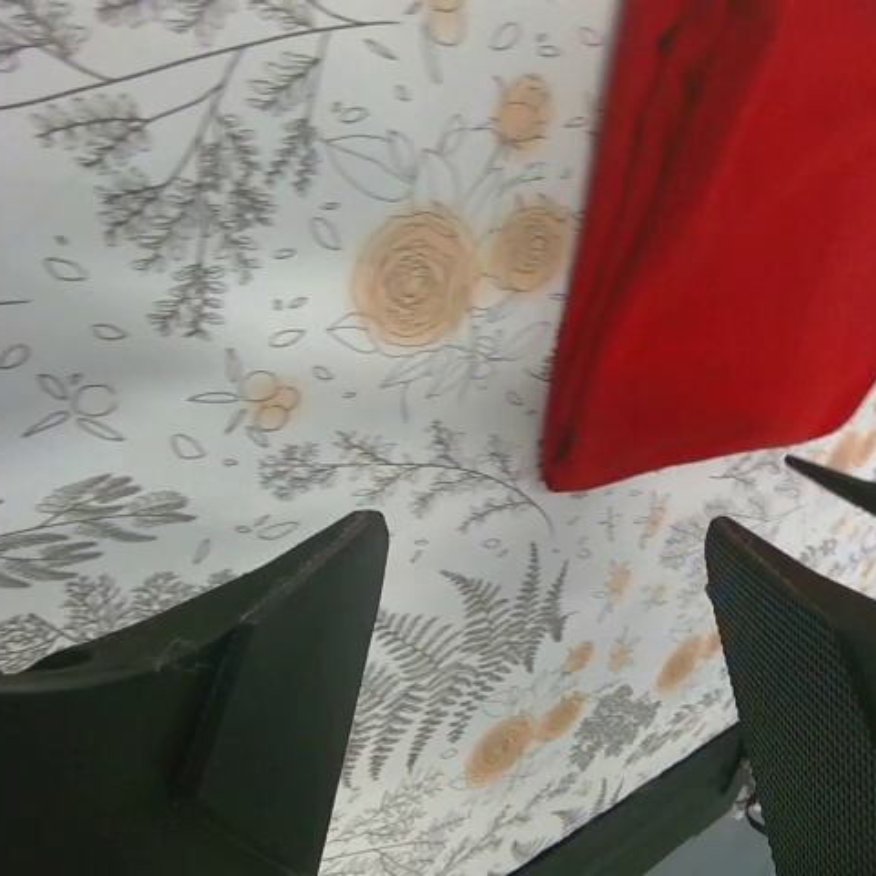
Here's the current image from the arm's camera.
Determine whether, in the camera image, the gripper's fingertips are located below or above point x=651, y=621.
above
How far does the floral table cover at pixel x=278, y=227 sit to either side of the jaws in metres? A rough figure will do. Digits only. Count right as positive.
-0.06
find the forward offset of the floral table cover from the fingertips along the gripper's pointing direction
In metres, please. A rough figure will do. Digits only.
0.06
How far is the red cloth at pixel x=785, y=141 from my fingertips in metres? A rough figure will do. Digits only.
0.18
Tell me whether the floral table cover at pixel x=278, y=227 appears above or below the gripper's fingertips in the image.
above
